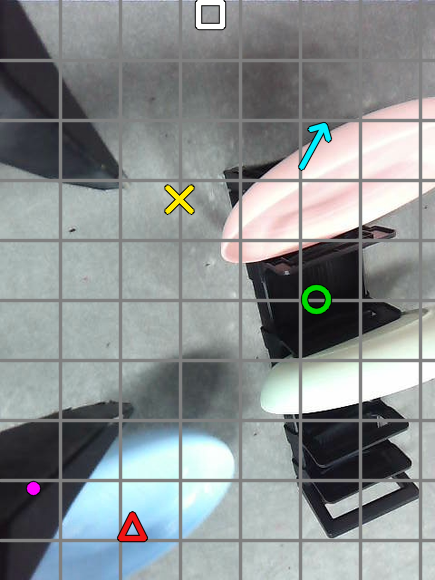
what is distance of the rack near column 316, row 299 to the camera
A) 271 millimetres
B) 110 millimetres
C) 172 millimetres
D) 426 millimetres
D
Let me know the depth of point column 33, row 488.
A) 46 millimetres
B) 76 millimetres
B
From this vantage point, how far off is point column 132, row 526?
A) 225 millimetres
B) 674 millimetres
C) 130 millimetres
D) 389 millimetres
D
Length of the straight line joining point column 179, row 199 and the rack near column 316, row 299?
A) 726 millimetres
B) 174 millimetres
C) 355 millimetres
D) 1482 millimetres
B
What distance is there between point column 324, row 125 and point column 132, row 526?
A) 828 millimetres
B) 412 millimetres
B
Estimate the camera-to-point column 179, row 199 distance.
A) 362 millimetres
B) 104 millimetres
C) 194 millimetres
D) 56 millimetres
A
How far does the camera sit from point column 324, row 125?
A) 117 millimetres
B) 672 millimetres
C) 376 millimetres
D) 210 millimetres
C
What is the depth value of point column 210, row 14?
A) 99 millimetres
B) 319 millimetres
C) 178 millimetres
B
